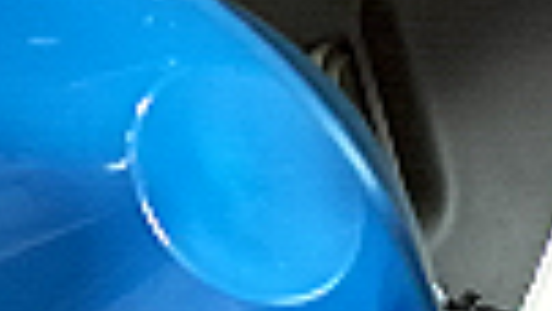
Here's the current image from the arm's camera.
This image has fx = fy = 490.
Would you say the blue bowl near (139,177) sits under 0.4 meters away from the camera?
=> Yes.
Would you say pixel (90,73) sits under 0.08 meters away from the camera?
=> No.
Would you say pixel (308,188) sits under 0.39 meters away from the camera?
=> Yes.
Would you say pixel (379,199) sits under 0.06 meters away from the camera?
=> No.
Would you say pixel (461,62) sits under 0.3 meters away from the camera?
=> No.
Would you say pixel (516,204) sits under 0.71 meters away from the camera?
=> Yes.
